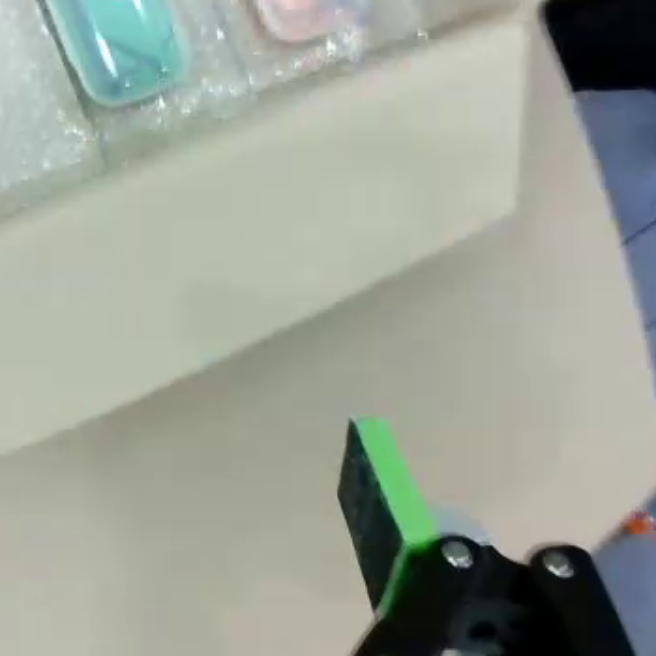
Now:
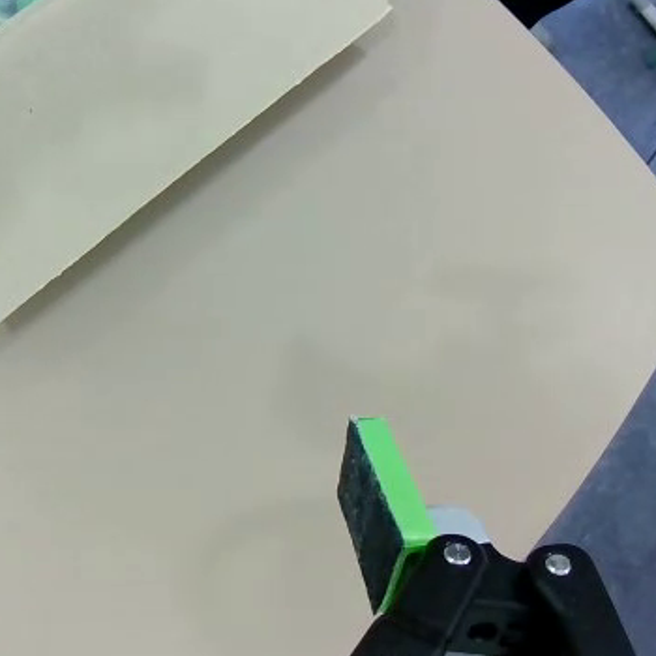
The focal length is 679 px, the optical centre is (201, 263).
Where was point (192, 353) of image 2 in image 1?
[199, 493]
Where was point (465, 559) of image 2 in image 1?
on the gripper
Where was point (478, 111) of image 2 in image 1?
[541, 317]
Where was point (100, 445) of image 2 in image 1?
[90, 551]
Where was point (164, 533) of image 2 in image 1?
[126, 627]
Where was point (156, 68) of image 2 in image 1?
[269, 254]
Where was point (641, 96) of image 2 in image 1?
[654, 172]
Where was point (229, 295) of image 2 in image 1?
[251, 449]
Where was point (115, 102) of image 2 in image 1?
[213, 282]
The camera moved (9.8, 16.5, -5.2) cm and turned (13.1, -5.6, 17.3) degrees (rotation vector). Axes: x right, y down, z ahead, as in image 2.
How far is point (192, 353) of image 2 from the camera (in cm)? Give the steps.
Match in image 1: (199, 493)
Lens distortion: too large to triangulate
Estimated depth: about 41.5 cm
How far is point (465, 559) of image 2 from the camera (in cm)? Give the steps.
Match in image 1: it moves with the camera, so can't triangulate
Estimated depth: about 9.2 cm
